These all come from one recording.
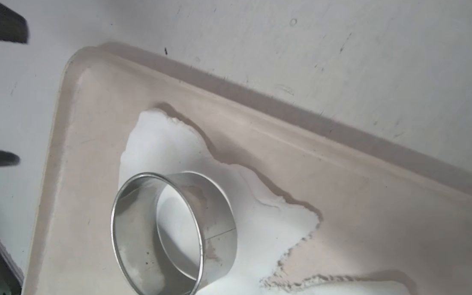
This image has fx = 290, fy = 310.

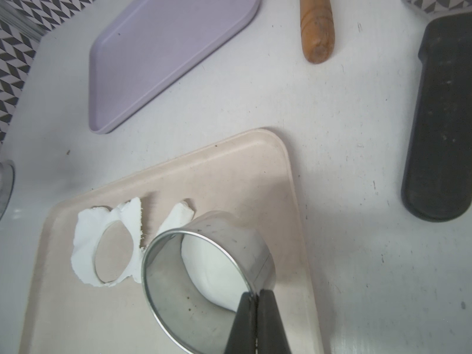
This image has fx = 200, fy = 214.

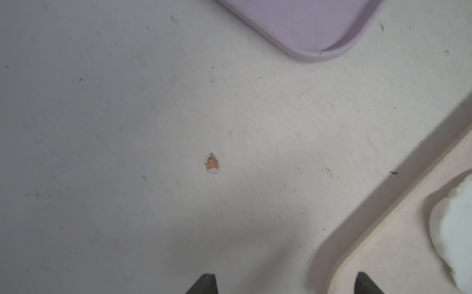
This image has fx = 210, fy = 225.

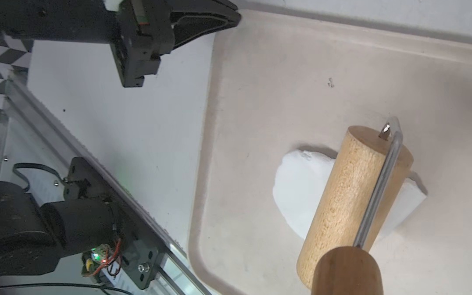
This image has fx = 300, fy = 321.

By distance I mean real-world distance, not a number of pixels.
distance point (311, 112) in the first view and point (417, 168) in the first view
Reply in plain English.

From point (311, 112) in the first view to point (417, 168) in the first view it is 2.0 in.

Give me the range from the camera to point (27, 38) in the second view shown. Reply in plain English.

Seen from the camera, point (27, 38) in the second view shown lies at a depth of 22.2 in.

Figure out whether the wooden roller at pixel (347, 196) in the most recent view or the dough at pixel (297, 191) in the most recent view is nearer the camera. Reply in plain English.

The nearer to the camera, of the dough at pixel (297, 191) in the most recent view and the wooden roller at pixel (347, 196) in the most recent view, is the wooden roller.

